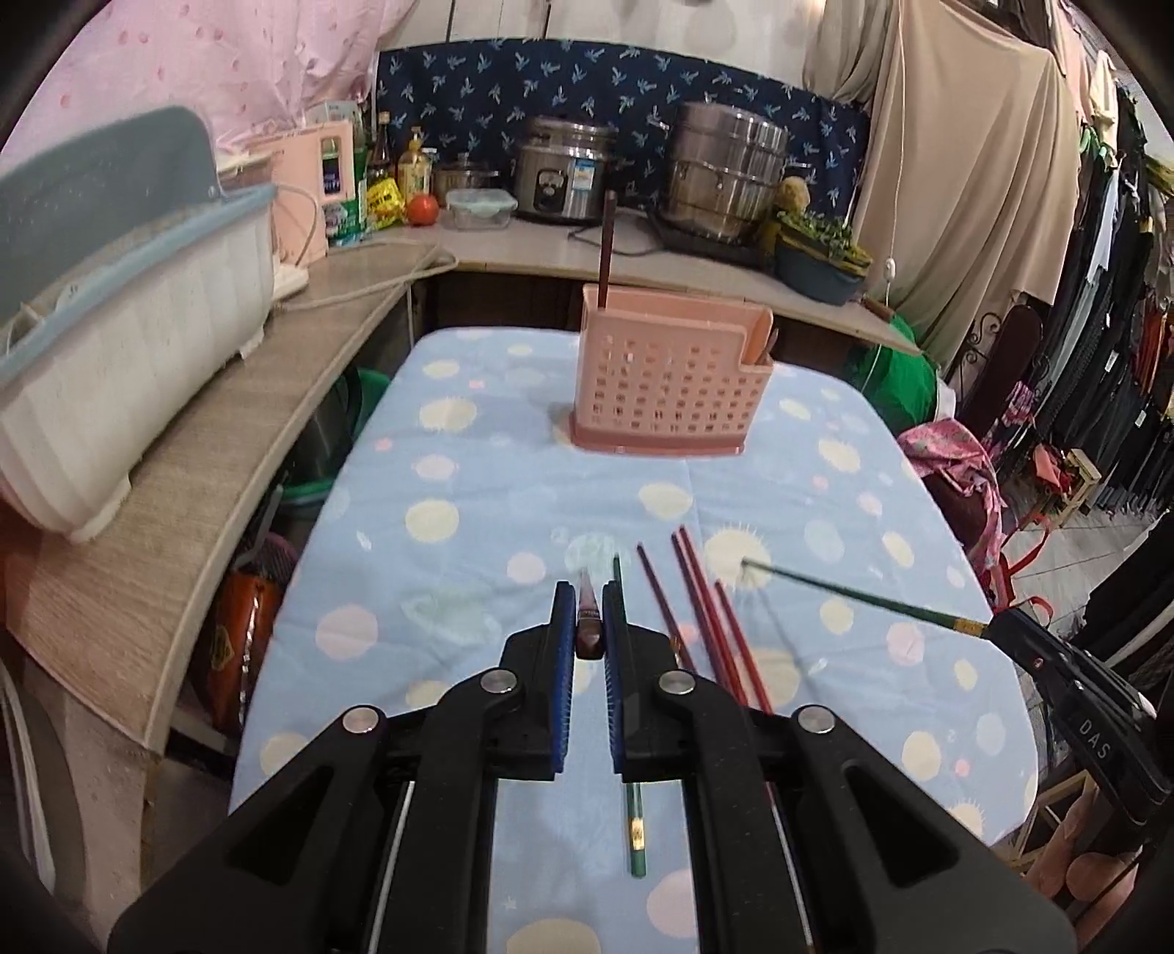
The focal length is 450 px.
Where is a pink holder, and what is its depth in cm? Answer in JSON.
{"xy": [674, 379], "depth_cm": 39.2}
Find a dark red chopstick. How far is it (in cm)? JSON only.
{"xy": [662, 601], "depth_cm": 32.8}
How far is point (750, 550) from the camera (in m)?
0.373
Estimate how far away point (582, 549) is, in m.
0.356
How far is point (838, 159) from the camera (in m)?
0.925
